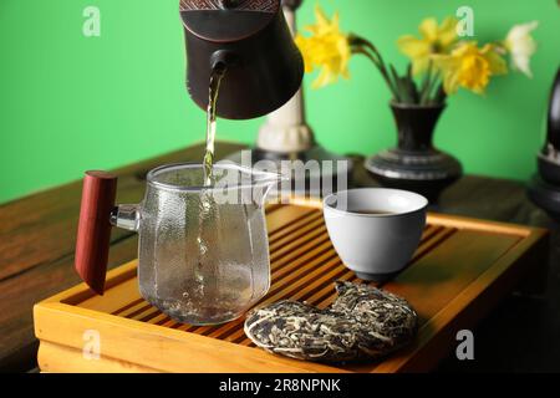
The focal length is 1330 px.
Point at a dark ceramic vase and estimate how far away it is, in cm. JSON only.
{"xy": [416, 154], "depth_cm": 126.7}
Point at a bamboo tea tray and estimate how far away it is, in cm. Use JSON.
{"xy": [299, 273], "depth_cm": 100.0}
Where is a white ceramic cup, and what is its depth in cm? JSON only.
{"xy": [375, 230], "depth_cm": 96.6}
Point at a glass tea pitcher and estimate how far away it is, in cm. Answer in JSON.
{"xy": [186, 239], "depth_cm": 88.5}
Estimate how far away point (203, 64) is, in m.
0.923
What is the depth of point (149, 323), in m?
0.885
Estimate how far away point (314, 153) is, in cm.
133.9
